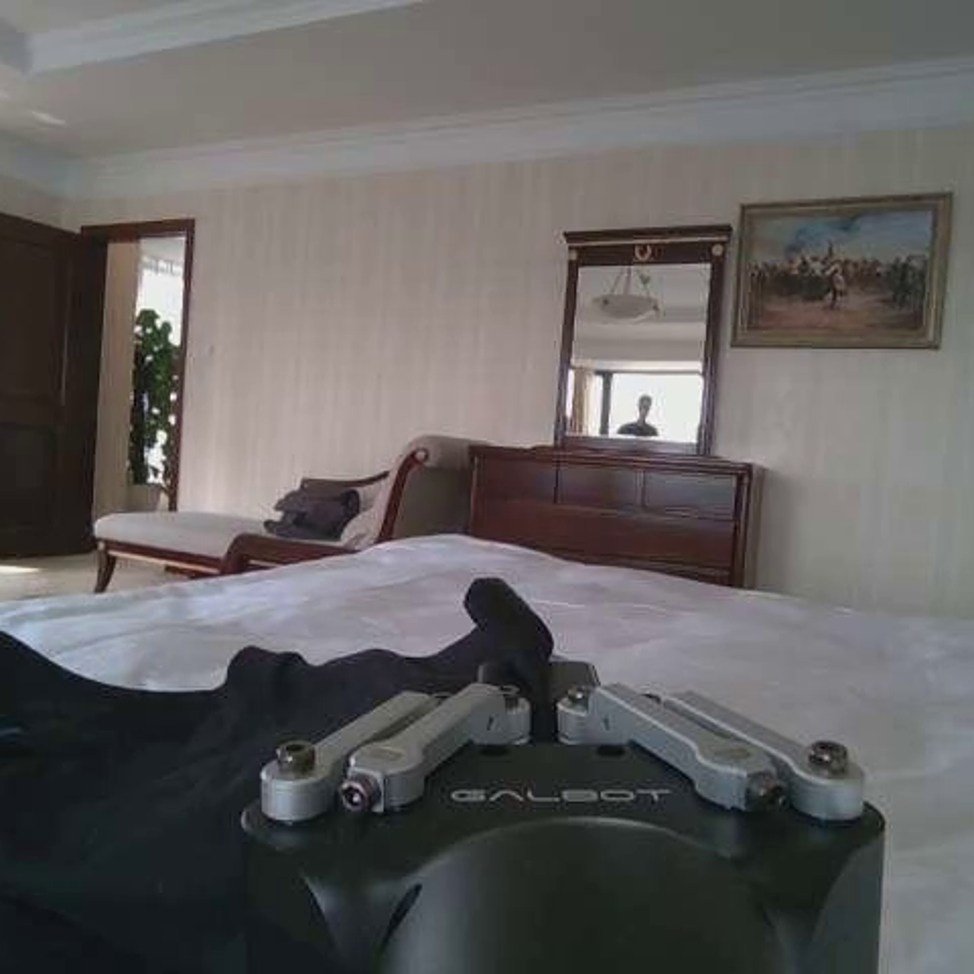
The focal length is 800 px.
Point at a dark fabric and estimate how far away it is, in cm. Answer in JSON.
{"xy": [315, 512], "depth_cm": 362.4}
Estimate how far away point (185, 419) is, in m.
4.675
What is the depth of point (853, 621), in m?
1.247
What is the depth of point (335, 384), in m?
4.243
